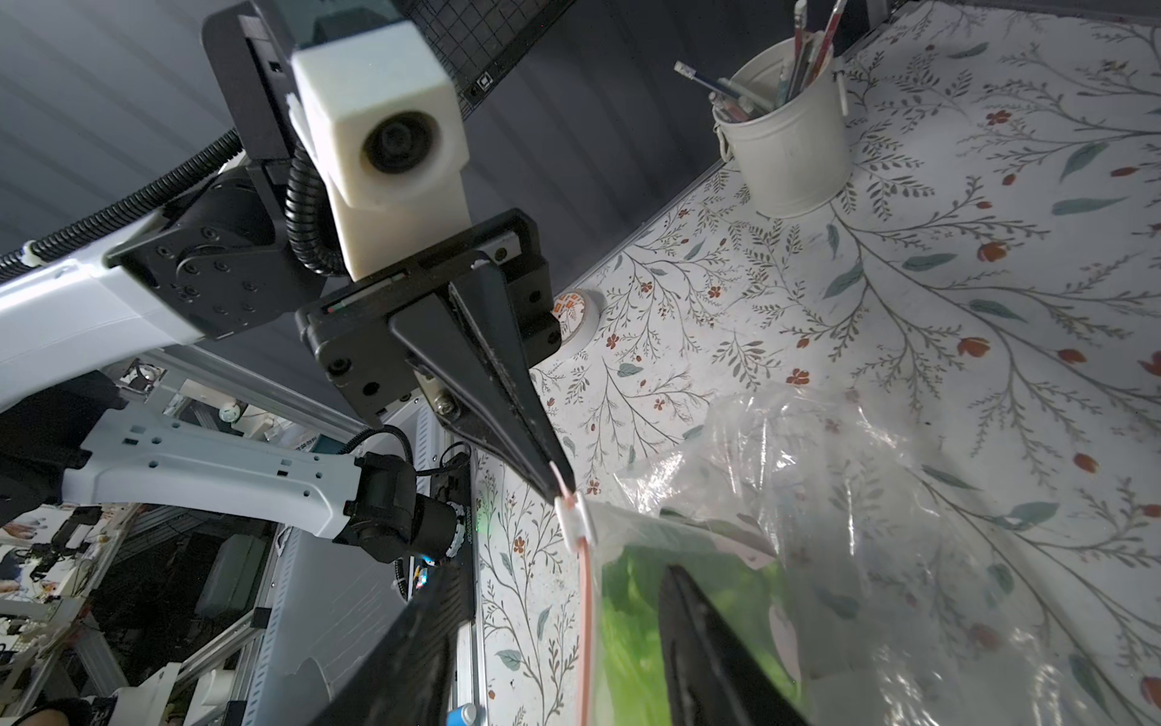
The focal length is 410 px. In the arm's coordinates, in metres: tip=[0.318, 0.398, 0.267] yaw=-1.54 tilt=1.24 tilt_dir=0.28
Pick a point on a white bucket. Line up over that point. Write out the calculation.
White bucket: at (788, 147)
Where the gripper would land: (803, 675)
Offset right in the picture ≈ 0.122 m (measured parallel to the ground, though from here the point appears left of the landing spot)
Offset up in the picture ≈ 0.329 m
Picture right, in the arm's axes = (cos(yaw), sin(yaw)) = (cos(-1.54), sin(-1.54)) = (0.031, -1.000)
Picture up, in the arm's axes = (-sin(yaw), cos(yaw)) = (1.000, 0.031)
Move = offset right * picture right + offset up * picture up = 0.122 * (0.031, -1.000) + 0.329 * (1.000, 0.031) = (0.333, -0.112) m
Goal = tip + move = (0.318, 0.398) + (0.333, -0.112) = (0.651, 0.286) m
Length of the move = sqrt(0.333^2 + (-0.112)^2) = 0.351 m
Lined up before moving (within 0.02 m)? 0.351 >= 0.02, so no
